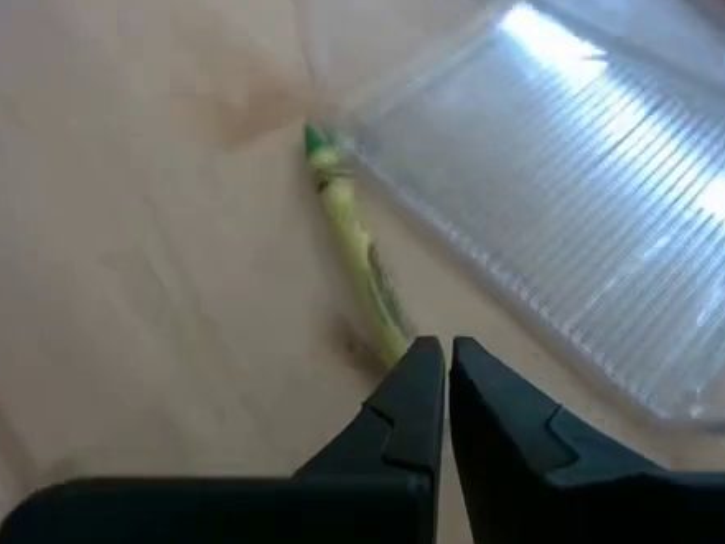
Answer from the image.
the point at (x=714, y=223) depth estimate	14.6 cm.
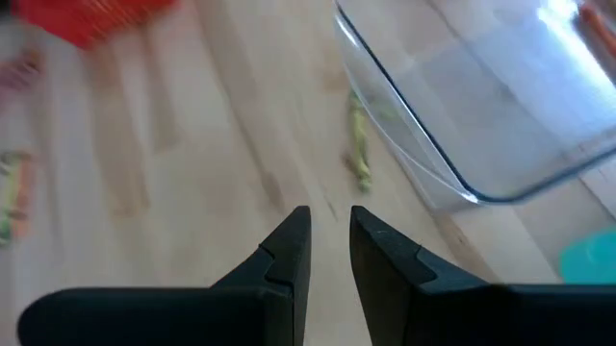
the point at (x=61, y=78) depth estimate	34.5 cm.
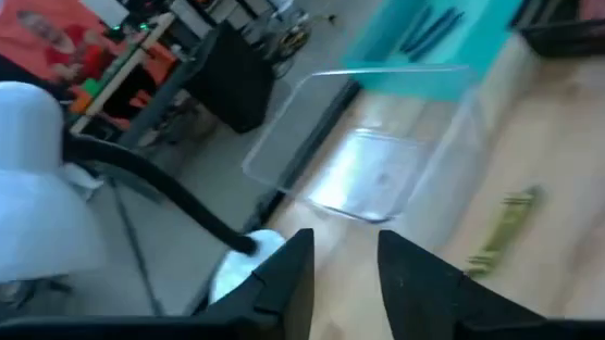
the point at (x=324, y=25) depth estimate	284.4 cm.
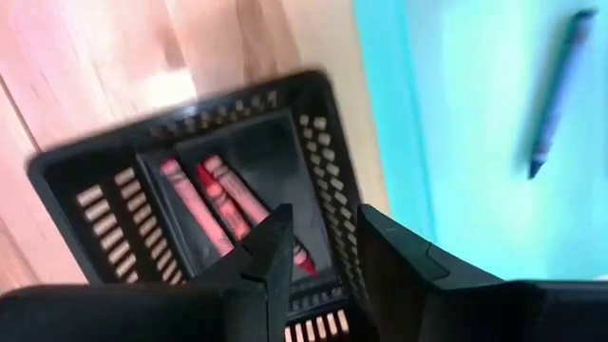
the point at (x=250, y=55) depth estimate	15.6 cm.
